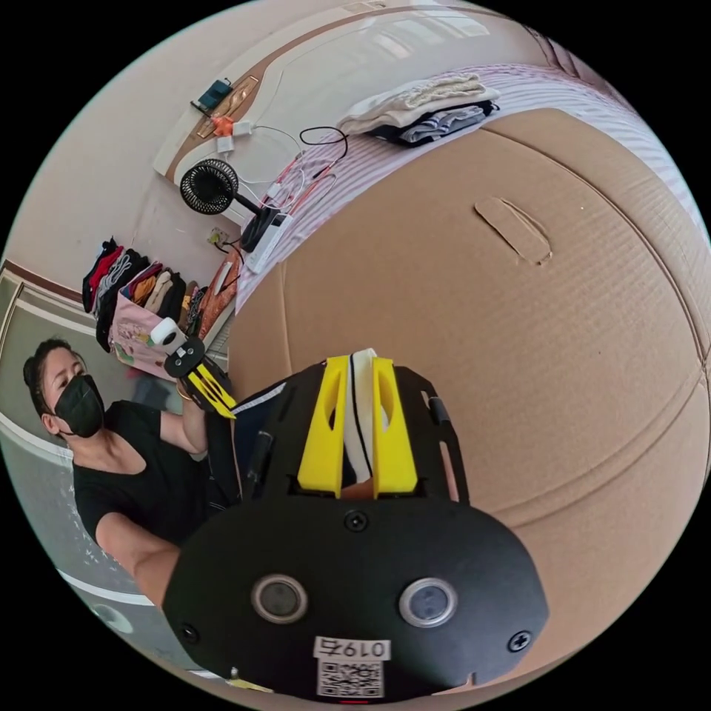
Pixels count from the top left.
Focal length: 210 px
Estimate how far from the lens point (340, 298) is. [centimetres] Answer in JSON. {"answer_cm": 52.3}
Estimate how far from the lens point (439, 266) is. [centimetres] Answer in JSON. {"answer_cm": 38.5}
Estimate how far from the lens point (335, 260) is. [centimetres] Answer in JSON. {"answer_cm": 57.6}
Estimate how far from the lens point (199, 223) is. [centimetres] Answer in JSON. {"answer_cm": 158.2}
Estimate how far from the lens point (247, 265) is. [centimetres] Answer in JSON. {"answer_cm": 104.5}
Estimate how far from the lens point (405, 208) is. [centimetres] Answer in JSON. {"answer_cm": 46.8}
